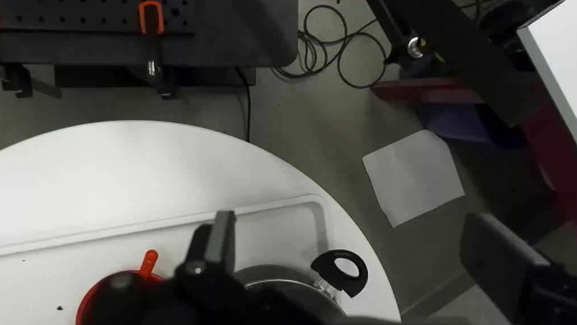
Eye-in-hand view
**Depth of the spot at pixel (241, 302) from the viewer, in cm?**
9.3 cm.

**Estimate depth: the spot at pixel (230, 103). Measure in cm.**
143.7 cm.

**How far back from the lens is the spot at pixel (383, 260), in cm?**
158.6 cm.

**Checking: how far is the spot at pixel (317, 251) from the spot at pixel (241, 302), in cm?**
62.1 cm.

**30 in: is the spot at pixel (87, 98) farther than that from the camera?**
Yes.

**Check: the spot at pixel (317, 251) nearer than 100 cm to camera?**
Yes.

